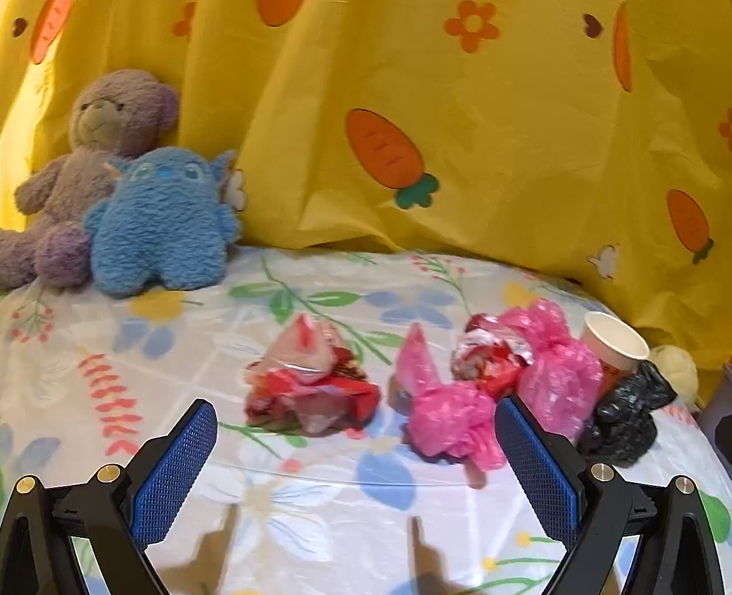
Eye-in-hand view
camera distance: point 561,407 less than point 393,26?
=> Yep
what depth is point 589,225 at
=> Approximately 376 millimetres.
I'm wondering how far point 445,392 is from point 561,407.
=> My estimate is 89 millimetres.
